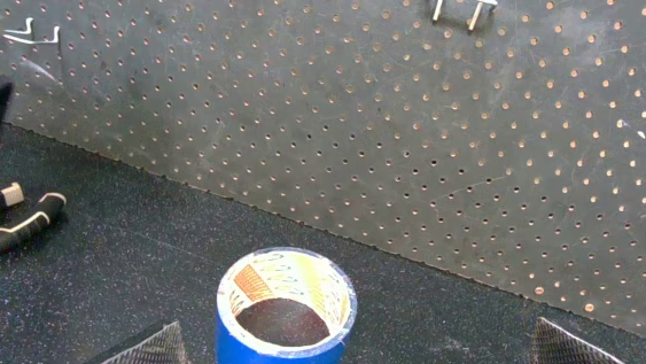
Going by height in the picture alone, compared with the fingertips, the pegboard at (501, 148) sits higher.
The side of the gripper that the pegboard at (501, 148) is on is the right.
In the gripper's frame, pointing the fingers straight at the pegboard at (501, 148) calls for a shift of 11.8 cm to the right and 3.1 cm down.
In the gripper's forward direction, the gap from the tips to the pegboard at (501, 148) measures 23.6 cm.
